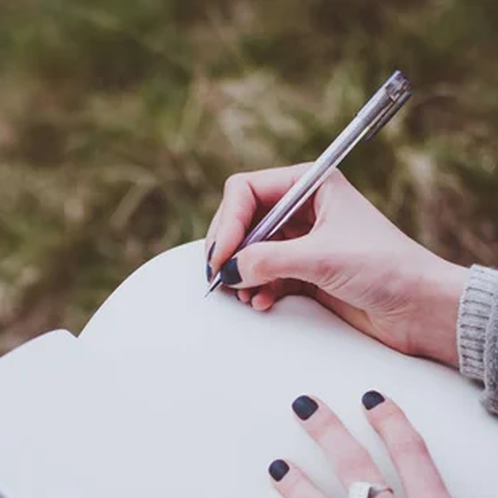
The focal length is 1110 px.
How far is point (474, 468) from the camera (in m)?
0.686
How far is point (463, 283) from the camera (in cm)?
72.1
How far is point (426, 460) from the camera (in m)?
0.671
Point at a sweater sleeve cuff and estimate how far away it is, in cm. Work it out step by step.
Pixel: (476, 318)
Endpoints: (468, 376), (482, 267)
Size in pixels = √((482 - 468)² + (376 - 267)²) = 110 px
True size ≈ 7.0 cm
Depth = focal length × true size / size in pixels = 1110 × 7.0 / 110 = 70.6 cm
